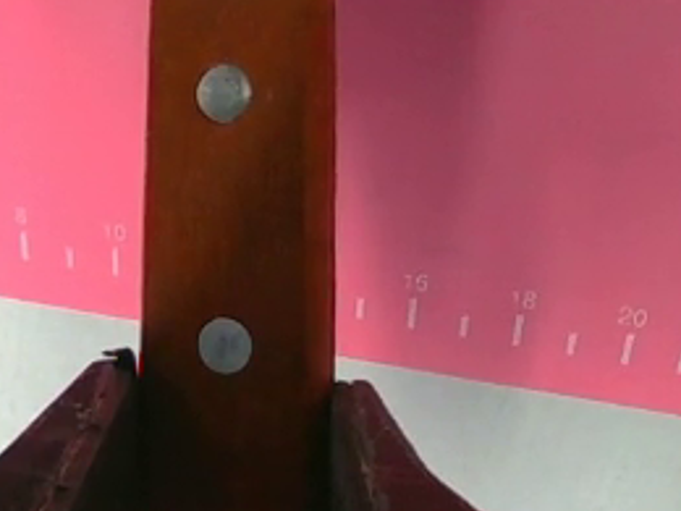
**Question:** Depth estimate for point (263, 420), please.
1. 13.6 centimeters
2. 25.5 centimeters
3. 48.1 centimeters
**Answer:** 1.

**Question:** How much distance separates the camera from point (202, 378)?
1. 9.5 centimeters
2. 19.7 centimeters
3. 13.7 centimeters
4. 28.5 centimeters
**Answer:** 3.

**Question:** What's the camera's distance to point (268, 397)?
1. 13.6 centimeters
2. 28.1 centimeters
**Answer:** 1.

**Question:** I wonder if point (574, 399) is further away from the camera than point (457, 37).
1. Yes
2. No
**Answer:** 1.

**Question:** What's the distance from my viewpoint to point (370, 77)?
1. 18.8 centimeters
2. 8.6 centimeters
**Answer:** 1.

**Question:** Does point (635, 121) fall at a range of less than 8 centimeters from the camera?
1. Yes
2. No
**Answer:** 2.

